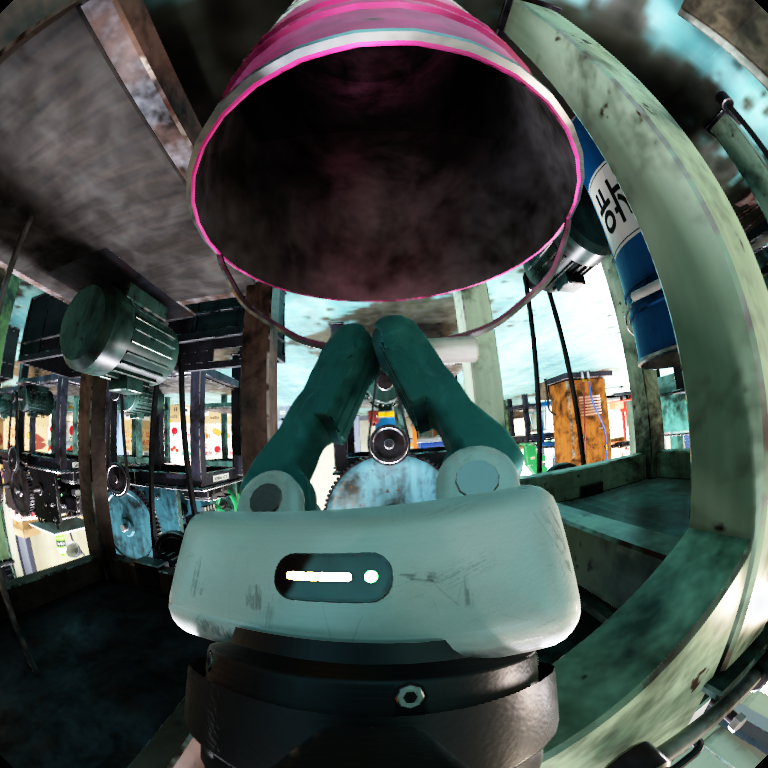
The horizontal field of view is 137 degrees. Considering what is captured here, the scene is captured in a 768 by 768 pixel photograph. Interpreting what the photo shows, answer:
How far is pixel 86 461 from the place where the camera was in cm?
44.4

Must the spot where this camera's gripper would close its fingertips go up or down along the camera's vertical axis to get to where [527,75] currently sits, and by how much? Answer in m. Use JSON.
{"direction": "up", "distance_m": 0.091}

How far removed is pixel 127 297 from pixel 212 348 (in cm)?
58.2

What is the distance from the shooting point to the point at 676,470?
1.620ft

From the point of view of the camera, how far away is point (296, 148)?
24.7 cm

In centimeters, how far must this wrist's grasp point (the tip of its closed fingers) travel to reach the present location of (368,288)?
15.4

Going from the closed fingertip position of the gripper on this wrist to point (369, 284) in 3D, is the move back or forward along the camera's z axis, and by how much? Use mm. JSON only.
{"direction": "forward", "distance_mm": 141}

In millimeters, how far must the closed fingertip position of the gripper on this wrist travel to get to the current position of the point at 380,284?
158

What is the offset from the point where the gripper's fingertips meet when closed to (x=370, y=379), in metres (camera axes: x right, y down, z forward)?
(-0.002, 0.015, -0.006)

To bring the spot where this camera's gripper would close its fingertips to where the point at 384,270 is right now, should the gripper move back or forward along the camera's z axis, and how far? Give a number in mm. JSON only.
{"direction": "forward", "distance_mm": 144}

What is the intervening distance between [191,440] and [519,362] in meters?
2.188

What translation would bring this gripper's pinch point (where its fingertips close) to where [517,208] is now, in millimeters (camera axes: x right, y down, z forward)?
(101, -112, 76)

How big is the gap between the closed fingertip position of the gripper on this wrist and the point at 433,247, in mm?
178

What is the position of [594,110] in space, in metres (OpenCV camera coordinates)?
(0.169, -0.220, 0.151)

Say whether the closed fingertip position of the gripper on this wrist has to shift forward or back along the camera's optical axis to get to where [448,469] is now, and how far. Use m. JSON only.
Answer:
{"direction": "back", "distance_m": 0.055}

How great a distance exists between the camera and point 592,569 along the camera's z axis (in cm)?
21.6

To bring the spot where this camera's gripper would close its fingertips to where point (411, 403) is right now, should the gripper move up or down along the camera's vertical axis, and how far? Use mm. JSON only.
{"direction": "down", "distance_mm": 22}

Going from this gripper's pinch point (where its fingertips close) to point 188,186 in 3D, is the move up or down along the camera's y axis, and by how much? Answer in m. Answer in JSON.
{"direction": "up", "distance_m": 0.075}

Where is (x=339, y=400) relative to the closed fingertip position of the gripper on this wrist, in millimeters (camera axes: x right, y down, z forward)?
(-10, 21, -27)

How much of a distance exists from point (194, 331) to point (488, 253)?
0.702 meters
